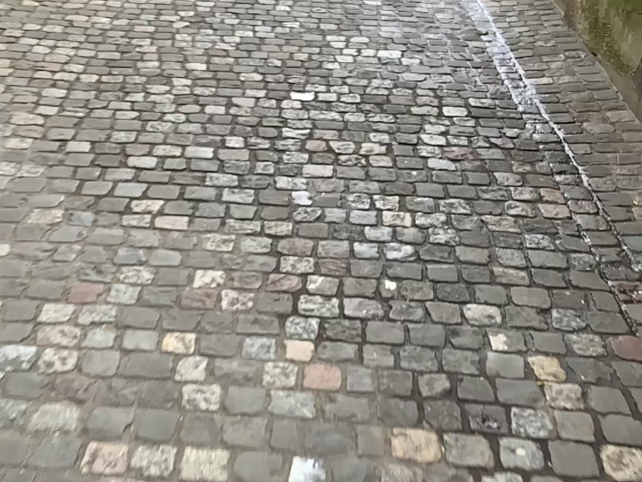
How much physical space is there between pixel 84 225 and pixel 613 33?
8.06ft

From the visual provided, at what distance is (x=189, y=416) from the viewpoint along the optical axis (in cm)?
206

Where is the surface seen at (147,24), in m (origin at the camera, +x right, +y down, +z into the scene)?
(-0.82, -1.02, 4.56)

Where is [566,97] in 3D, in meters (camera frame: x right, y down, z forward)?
(1.00, -0.58, 3.94)

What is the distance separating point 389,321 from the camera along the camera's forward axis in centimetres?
245

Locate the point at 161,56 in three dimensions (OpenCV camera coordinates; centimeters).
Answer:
(-69, -80, 416)

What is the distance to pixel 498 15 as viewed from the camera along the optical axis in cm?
495

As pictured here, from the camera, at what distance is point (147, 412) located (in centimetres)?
207

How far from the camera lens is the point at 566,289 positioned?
2.64 meters

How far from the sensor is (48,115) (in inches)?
138

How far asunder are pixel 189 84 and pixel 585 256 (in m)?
1.82

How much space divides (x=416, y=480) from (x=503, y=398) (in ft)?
1.16

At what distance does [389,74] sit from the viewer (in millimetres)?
4112

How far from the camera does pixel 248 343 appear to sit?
7.60 ft

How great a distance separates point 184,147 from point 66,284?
37.5 inches

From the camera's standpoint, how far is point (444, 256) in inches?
109
